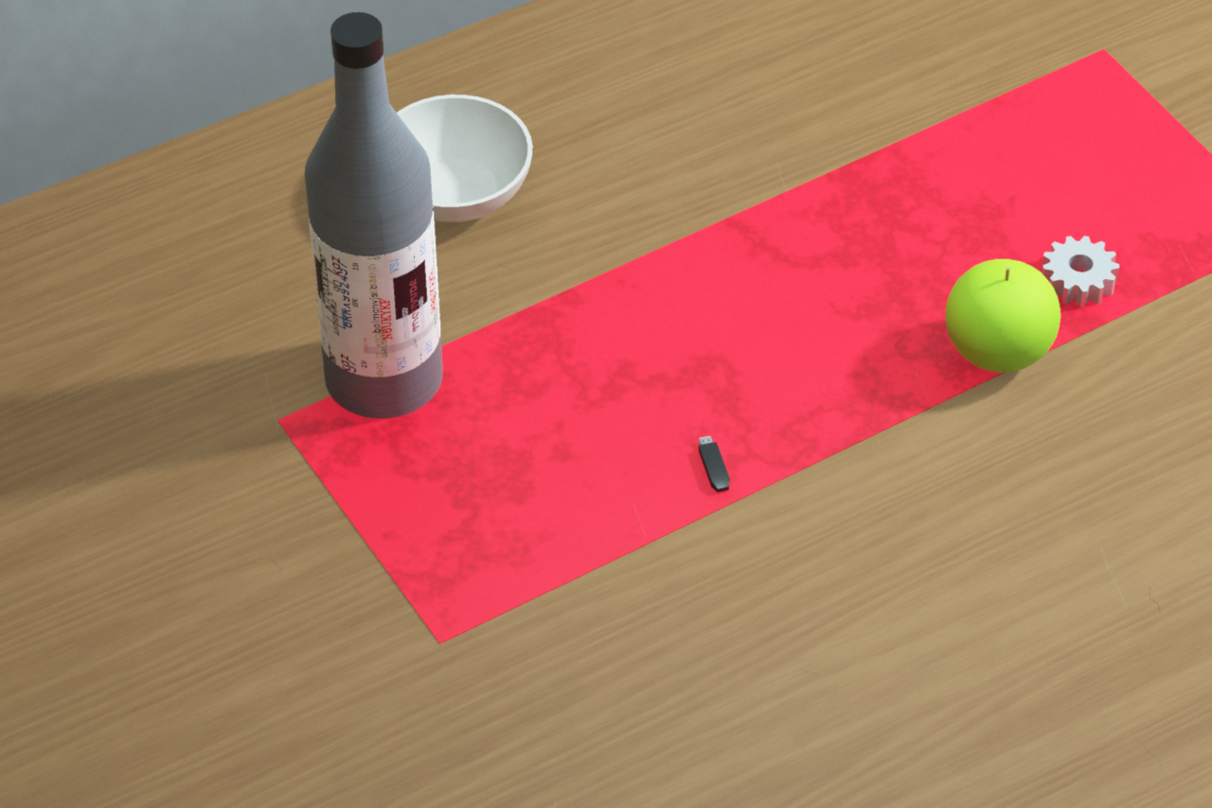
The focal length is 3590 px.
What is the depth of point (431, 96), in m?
2.47
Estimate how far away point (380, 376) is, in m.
2.25
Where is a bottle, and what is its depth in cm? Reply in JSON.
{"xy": [372, 239], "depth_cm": 215.5}
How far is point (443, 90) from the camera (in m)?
2.48
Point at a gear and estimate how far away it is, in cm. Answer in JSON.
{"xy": [1083, 260], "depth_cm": 235.3}
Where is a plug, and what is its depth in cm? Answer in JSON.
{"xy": [714, 465], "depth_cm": 224.4}
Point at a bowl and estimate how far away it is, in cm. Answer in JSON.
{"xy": [470, 153], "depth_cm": 242.7}
